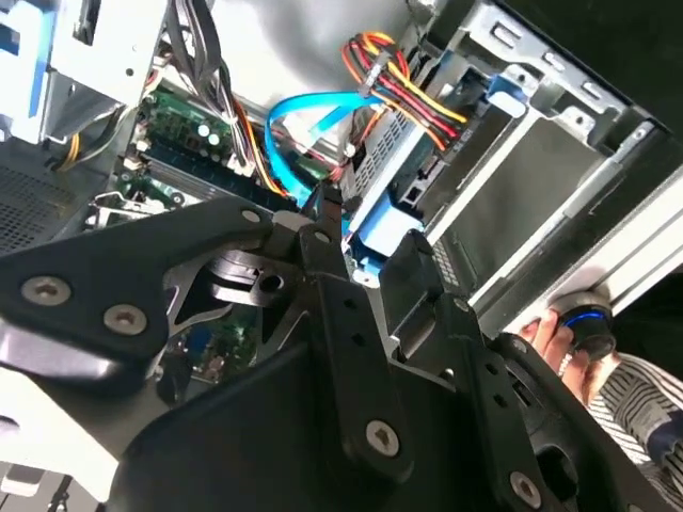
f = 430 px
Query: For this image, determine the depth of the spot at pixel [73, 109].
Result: 201 mm
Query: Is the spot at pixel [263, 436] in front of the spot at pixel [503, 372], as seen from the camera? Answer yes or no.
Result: Yes
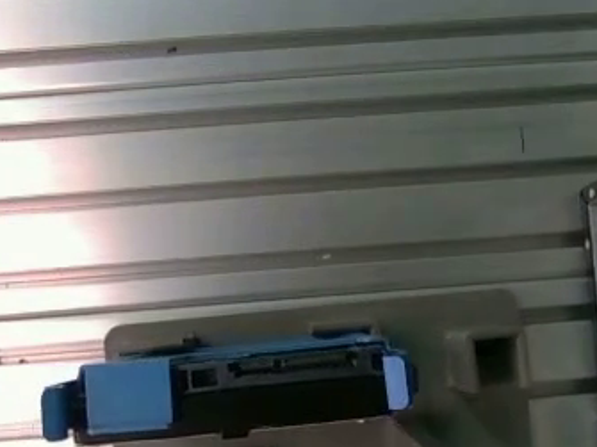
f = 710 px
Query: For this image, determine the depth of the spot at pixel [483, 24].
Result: 400 mm
